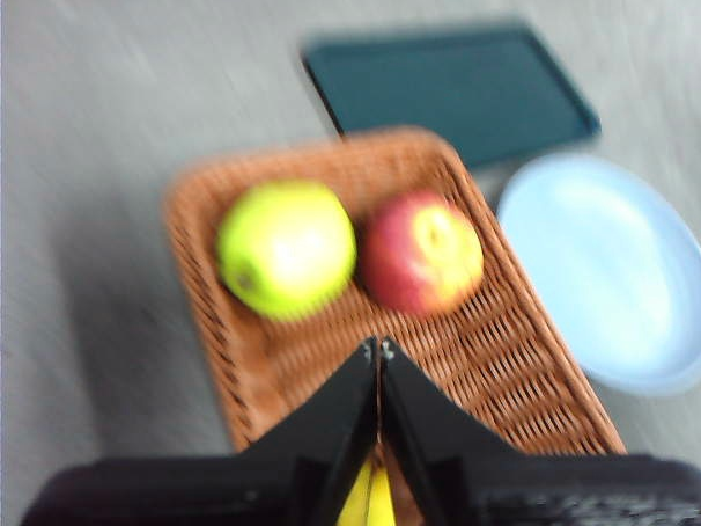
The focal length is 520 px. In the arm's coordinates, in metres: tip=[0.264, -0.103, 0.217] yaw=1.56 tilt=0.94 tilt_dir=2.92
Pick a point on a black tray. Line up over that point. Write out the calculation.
Black tray: at (457, 92)
Going straight down, the gripper lands at: (279, 490)
Gap right in the image ≈ 0.129 m
Gap up in the image ≈ 0.336 m
Image right, in the arm's axes = (cos(yaw), sin(yaw)) = (cos(1.56), sin(1.56)) = (0.011, 1.000)
Image up, in the arm's axes = (-sin(yaw), cos(yaw)) = (-1.000, 0.011)
Move = gap right * image right + gap up * image up = 0.129 * (0.011, 1.000) + 0.336 * (-1.000, 0.011) = (-0.335, 0.133) m
New position = tip + move = (0.264, -0.103) + (-0.335, 0.133) = (-0.071, 0.030) m
Length of the move = sqrt((-0.335)^2 + 0.133^2) = 0.360 m
Lined up before the move (within 0.02 m)? 0.360 >= 0.02, so no
